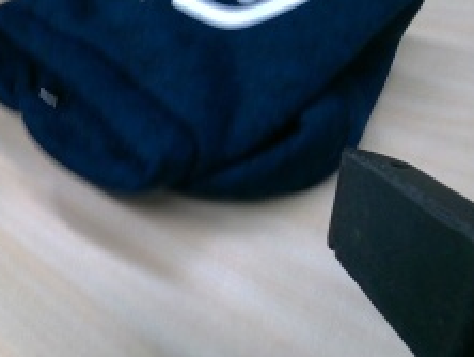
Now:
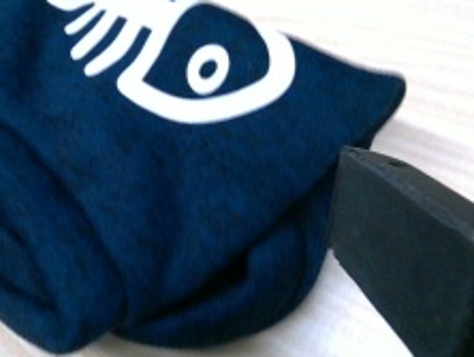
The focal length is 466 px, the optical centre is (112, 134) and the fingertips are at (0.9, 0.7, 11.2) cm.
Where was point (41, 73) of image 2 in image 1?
[100, 0]
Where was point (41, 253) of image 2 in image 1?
[116, 120]
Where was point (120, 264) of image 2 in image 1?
[189, 122]
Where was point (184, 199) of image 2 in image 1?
[240, 78]
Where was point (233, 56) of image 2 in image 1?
out of view
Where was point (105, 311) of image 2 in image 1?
[180, 154]
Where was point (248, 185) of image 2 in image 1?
[299, 58]
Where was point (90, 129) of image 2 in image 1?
[150, 32]
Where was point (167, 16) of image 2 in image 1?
out of view
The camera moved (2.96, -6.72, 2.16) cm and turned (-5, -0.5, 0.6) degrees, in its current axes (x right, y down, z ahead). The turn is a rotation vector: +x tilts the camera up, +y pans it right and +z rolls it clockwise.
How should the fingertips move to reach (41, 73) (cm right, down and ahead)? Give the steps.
Match in image 1: (100, 0)
Lens distortion: small
Without the rotation = (100, 0) rotated by (5, 0.5, -0.6) degrees = (102, -45)
Shift in y = -45 - 73 = -118 px
Pixels from centre = -45 - 134 = -179 px
Depth = (focal length * move down - pixels from centre * move ahead) / shift = (466 * (-6.72) - (-179) * 2.16) / (-118) = (-3131.52 - (-386.64)) / (-118) = -2744.88 / (-118) = 23.3 cm
Right of the camera = (x - centre x) * depth / focal length = (41 - 112) * 23.3 / 466 = -3.5 cm
Down from the camera = (y - centre y) * depth / focal length = (73 - 134) * 23.3 / 466 = -3.0 cm
From the fingertips = (right, down, depth) - fingertips = (-3.5, -3.0, 23.3) - (0.9, 0.7, 11.2) = (-4.4, -3.7, 12.1) cm
Between the fingers? no
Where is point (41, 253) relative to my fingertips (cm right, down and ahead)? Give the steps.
Match in image 1: (116, 120)
Lens distortion: small
Without the rotation = (116, 120) rotated by (5, 0.5, -0.6) degrees = (120, 79)
Shift in y = 79 - 253 = -174 px
Pixels from centre = 79 - 134 = -55 px
Depth = (focal length * move down - pixels from centre * move ahead) / shift = (466 * (-6.72) - (-55) * 2.16) / (-174) = (-3131.52 - (-118.8)) / (-174) = -3012.72 / (-174) = 17.3 cm
Right of the camera = (x - centre x) * depth / focal length = (41 - 112) * 17.3 / 466 = -2.6 cm
Down from the camera = (y - centre y) * depth / focal length = (253 - 134) * 17.3 / 466 = 4.4 cm
From the fingertips = (right, down, depth) - fingertips = (-2.6, 4.4, 17.3) - (0.9, 0.7, 11.2) = (-3.5, 3.7, 6.1) cm
Between the fingers? no
